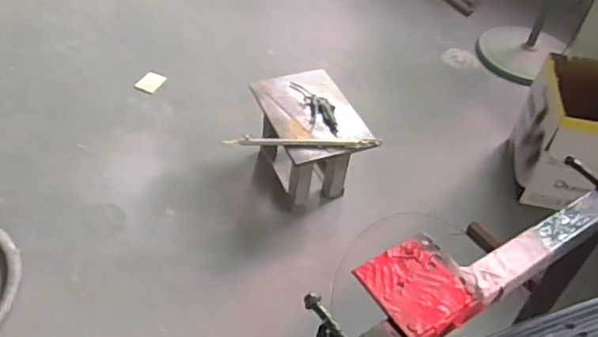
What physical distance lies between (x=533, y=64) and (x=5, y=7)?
2.176 metres

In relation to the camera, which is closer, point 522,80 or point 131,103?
point 131,103

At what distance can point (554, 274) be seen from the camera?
97.6cm

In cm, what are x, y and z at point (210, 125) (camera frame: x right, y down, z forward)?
(-30.6, -14.9, 202.8)

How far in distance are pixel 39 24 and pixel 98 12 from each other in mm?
232

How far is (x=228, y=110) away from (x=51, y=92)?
61.8cm

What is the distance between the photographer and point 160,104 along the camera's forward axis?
2084mm

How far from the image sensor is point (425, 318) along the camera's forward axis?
65.0cm

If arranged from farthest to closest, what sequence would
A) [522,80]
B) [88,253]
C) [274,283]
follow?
[522,80] → [88,253] → [274,283]

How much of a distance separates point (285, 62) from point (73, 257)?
1125 millimetres

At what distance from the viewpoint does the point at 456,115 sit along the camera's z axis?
2.220 m

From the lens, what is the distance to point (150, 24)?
7.795 ft

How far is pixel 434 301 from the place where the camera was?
2.184 ft

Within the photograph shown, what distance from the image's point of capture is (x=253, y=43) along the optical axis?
2366 mm

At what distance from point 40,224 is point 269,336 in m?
0.765

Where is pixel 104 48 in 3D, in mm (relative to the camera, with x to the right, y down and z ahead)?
(-743, -459, 2238)

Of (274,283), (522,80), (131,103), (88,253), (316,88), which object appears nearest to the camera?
(274,283)

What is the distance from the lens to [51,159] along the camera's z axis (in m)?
1.844

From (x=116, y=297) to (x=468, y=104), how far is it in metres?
1.443

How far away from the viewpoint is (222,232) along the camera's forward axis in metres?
1.665

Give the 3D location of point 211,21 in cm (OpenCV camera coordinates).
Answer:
(-36.3, -60.9, 242.8)

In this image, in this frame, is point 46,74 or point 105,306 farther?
point 46,74

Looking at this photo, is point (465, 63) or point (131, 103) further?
point (465, 63)
